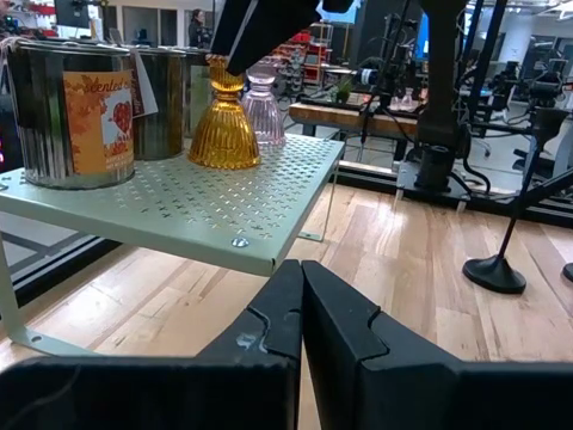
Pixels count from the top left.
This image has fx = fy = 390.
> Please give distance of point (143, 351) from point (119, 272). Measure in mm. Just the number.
121
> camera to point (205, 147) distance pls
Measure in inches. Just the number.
13.2
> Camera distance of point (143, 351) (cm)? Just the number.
30.6
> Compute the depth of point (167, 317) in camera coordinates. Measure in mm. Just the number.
346
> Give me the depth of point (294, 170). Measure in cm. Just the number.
34.3
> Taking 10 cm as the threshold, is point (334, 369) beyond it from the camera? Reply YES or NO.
NO
